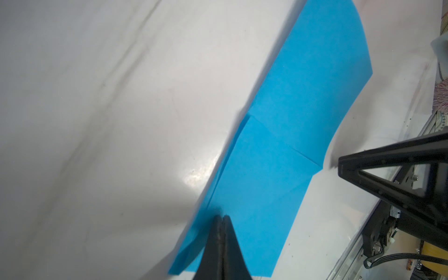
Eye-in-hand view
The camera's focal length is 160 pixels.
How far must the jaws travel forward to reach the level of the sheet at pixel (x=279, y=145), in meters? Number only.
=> 0.03
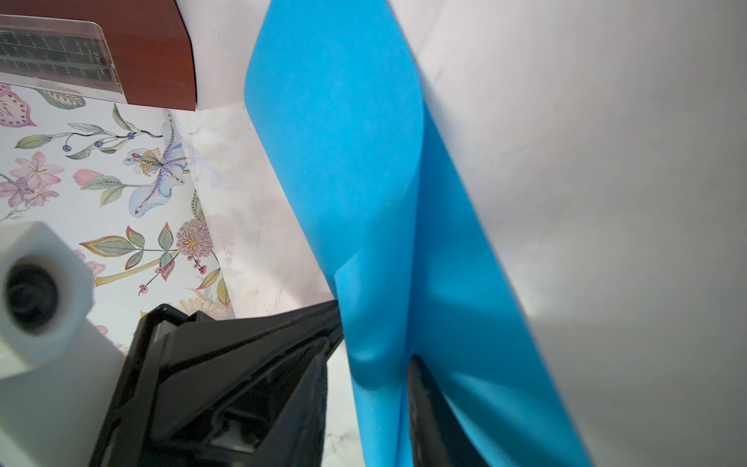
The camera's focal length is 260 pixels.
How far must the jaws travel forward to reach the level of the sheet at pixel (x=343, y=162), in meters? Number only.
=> 0.03
